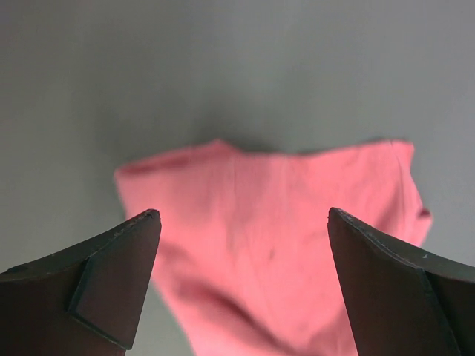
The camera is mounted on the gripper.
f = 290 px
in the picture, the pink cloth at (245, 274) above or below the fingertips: Below.
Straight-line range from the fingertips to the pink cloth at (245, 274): 8.9 centimetres.
